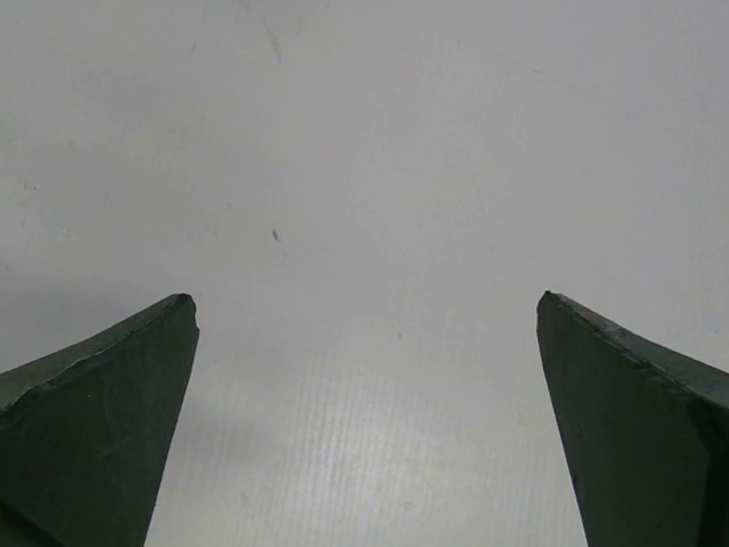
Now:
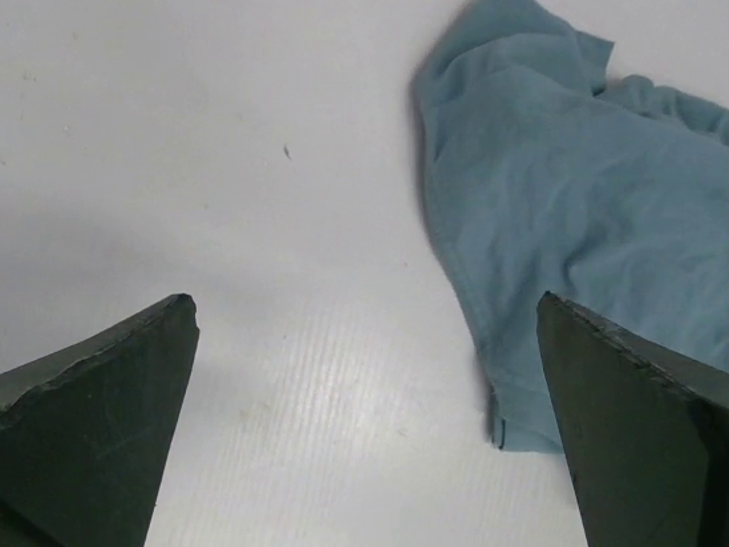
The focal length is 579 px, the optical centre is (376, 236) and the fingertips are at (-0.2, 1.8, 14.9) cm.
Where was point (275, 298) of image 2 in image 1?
[272, 377]
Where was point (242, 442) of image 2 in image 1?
[245, 529]
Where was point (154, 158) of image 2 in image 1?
[149, 250]
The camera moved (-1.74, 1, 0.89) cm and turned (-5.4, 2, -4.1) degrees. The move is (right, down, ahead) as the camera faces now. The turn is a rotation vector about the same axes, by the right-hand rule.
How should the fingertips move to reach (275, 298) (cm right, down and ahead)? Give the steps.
Same point in image 1: (272, 377)
Lens distortion: small
Corrected for the turn = (272, 377) rotated by (5.4, -2, 4.1) degrees = (245, 313)
Disparity in x = 245 - 275 = -30 px
Pixels from centre = 245 - 376 = -131 px
Depth = (focal length · move right - pixels from centre · move ahead) / disparity = (579 · (-1.74) - (-131) · 0.89) / (-30) = (-1007.46 - (-116.59)) / (-30) = -890.87 / (-30) = 29.7 cm
Right of the camera = (x - centre x) · depth / focal length = (275 - 376) · 29.7 / 579 = -5.2 cm
Down from the camera = (y - centre y) · depth / focal length = (298 - 236) · 29.7 / 579 = 3.2 cm
From the fingertips = (right, down, depth) - fingertips = (-5.2, 3.2, 29.7) - (-0.2, 1.8, 14.9) = (-5.0, 1.4, 14.8) cm
Is that point where the fingertips would close? no
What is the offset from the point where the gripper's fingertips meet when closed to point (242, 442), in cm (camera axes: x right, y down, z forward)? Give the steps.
Same point in image 1: (245, 529)
Lens distortion: small
Corrected for the turn = (245, 529) rotated by (5.4, -2, 4.1) degrees = (211, 455)
Disparity in x = 211 - 242 = -31 px
Pixels from centre = 211 - 376 = -165 px
Depth = (focal length · move right - pixels from centre · move ahead) / disparity = (579 · (-1.74) - (-165) · 0.89) / (-31) = (-1007.46 - (-146.85)) / (-31) = -860.61 / (-31) = 27.8 cm
Right of the camera = (x - centre x) · depth / focal length = (242 - 376) · 27.8 / 579 = -6.4 cm
Down from the camera = (y - centre y) · depth / focal length = (442 - 236) · 27.8 / 579 = 9.9 cm
From the fingertips = (right, down, depth) - fingertips = (-6.4, 9.9, 27.8) - (-0.2, 1.8, 14.9) = (-6.2, 8.1, 12.9) cm
Is that point where the fingertips would close? no
